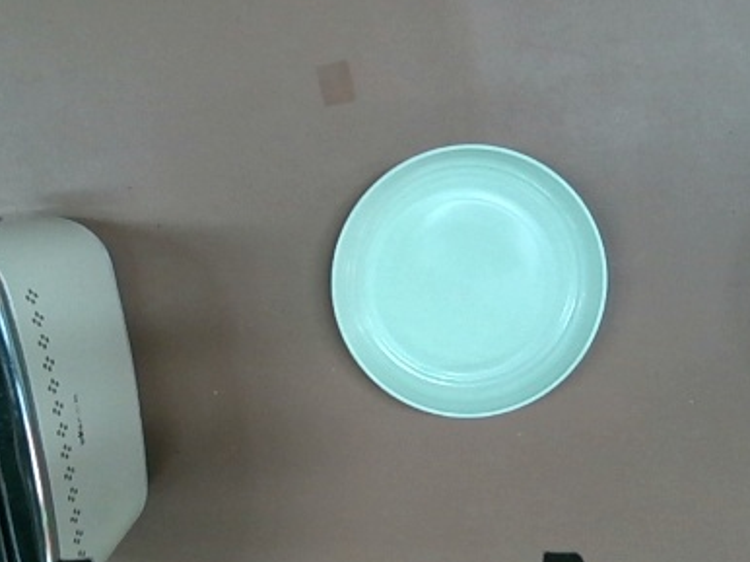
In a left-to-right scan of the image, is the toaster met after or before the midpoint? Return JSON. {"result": "before"}
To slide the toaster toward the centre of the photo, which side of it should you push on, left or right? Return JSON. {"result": "left"}
